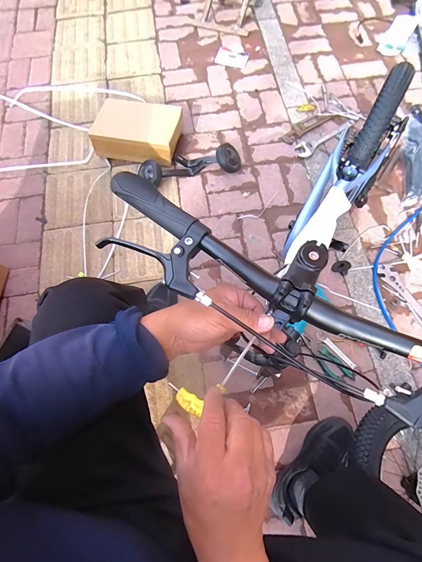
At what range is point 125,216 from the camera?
1045 mm

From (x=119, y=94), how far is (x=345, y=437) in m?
1.618

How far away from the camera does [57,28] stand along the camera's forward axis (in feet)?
5.023

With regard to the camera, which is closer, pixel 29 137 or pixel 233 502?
pixel 233 502

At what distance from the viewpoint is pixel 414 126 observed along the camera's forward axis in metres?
1.123

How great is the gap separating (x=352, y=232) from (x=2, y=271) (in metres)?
1.206

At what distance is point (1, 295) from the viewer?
36.68 inches

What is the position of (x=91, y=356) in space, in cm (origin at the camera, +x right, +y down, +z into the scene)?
(-13.7, 8.7, 32.7)

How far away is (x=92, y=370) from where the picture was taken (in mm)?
320

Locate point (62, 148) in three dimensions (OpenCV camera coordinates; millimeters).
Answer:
(-632, -564, 1208)

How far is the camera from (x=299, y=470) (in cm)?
66.6

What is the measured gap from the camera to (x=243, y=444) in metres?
0.258

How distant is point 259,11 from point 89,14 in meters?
0.944

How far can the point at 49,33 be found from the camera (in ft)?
5.072

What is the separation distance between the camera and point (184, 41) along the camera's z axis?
143.7 centimetres

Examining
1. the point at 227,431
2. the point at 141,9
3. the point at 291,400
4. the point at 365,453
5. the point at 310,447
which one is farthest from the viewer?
the point at 141,9

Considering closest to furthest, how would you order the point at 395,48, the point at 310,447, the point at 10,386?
the point at 10,386 < the point at 310,447 < the point at 395,48

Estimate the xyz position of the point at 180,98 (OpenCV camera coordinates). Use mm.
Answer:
(-141, -836, 1302)

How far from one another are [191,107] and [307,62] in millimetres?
606

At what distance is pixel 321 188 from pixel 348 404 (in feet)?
1.979

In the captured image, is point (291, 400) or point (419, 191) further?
point (419, 191)

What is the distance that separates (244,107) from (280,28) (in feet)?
1.943

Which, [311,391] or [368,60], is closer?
[311,391]
